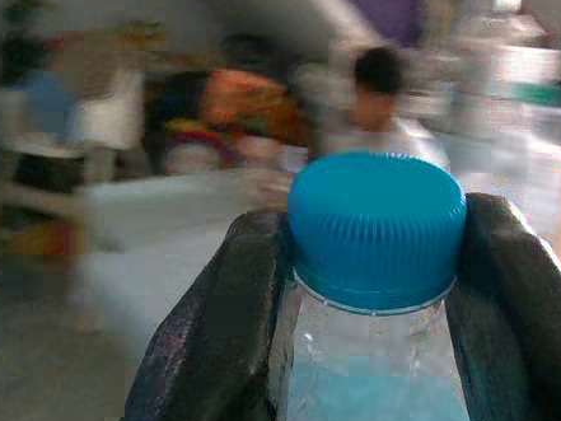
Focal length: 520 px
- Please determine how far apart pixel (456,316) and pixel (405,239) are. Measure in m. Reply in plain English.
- The straight-line distance between pixel (456,316) and pixel (405,239) is 0.021 m.
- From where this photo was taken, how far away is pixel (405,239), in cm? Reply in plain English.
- From where the picture was taken, pixel (405,239) is about 7.5 cm away.
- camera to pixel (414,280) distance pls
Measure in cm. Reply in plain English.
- The distance from the camera to pixel (414,280) is 7.9 cm.
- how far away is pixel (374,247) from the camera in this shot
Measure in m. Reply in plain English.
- Pixel (374,247) sits 0.076 m from the camera.
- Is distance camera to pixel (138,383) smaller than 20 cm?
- yes
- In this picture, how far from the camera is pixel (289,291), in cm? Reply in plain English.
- The range from the camera to pixel (289,291) is 8.0 cm.
